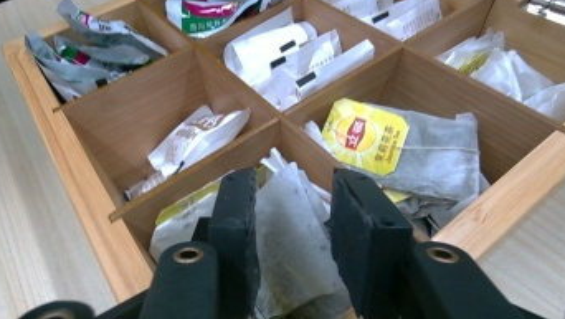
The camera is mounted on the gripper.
How far from the camera would you say the spot at (362,126) is in inches?
5.9 inches.
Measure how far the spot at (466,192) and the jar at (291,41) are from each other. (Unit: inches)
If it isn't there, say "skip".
skip
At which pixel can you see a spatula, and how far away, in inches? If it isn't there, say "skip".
skip
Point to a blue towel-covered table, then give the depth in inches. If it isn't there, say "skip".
skip
